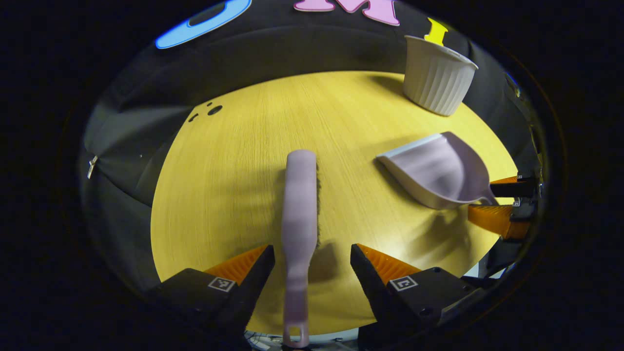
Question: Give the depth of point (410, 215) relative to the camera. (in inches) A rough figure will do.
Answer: about 7in

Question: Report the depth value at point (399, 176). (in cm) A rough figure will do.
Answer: about 20cm

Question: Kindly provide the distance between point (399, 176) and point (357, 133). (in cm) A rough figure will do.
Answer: about 12cm

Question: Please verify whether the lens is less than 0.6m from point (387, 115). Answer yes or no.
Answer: yes

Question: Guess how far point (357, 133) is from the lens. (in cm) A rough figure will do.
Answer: about 26cm

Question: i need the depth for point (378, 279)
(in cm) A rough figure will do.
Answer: about 7cm

